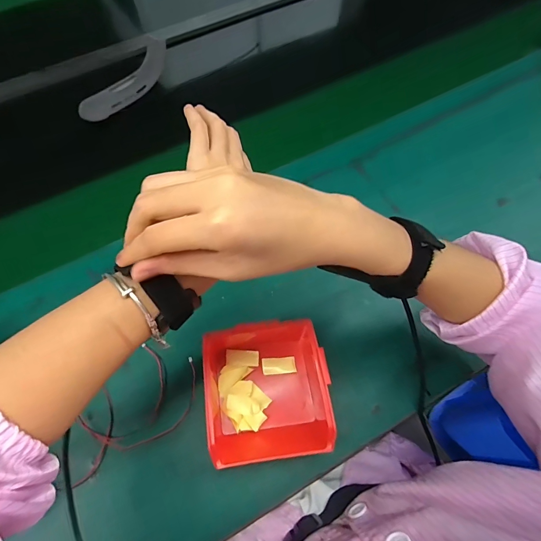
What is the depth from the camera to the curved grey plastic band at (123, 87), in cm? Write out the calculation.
Edges: (85, 120), (165, 41)
Real span parallel to the image plane ≈ 20.2 cm
Span in the image = sqrt((165 - 85)^2 + (120 - 41)^2) = 112 px
Focal length ≈ 340 px
Distance = focal length * real span / span in the image = 340 * 20.2 / 112 = 61.3 cm
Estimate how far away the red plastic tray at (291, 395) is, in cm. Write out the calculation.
Edges: (268, 320), (268, 461)
Real span parallel to the image plane ≈ 15.6 cm
Span in the image = 461 - 320 = 141 px
Distance = focal length * real span / span in the image = 340 * 15.6 / 141 = 37.6 cm
